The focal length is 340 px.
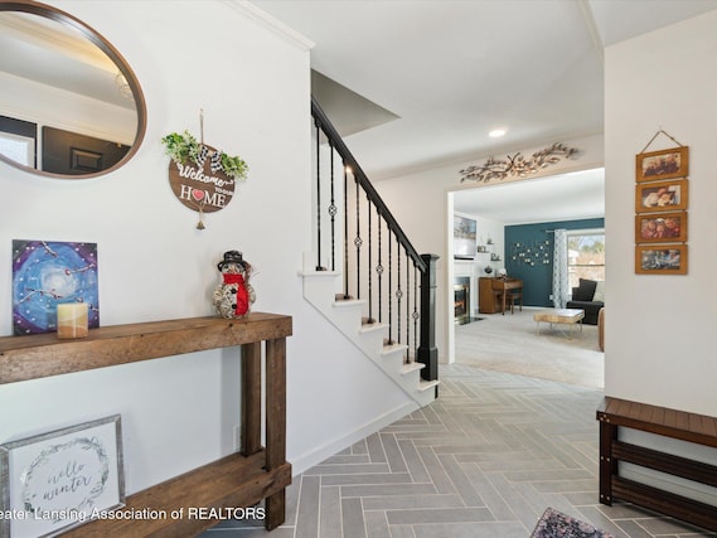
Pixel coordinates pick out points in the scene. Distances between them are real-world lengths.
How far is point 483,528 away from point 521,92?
2991 mm

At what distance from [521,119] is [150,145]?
3206 millimetres

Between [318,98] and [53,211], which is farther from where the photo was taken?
[318,98]

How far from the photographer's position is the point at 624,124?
197cm

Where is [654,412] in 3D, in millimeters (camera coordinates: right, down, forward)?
(1489, 726, 1776)

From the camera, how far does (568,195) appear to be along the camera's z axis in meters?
6.37

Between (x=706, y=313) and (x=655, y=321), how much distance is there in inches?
7.7

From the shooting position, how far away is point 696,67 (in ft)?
5.87

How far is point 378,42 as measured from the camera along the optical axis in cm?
211

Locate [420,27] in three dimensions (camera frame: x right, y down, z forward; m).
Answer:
(0.35, -1.41, 1.98)

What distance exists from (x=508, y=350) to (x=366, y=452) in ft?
11.6

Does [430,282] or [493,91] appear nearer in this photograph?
[493,91]

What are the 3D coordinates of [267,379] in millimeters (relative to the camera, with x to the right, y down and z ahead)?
(-430, 521, 1558)

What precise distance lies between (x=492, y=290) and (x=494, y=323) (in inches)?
58.9

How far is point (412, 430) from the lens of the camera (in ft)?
8.46

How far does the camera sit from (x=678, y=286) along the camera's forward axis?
1838mm

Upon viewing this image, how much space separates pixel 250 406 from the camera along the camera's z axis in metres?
1.70

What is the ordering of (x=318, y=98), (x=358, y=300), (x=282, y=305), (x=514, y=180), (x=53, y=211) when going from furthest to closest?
(x=514, y=180) → (x=318, y=98) → (x=358, y=300) → (x=282, y=305) → (x=53, y=211)

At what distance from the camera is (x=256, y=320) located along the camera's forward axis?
57.2 inches

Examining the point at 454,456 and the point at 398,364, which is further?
the point at 398,364

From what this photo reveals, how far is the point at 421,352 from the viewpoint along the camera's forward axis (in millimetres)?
3246

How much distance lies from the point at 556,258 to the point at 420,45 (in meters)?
8.72

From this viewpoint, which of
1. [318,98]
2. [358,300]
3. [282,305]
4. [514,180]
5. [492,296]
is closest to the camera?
[282,305]
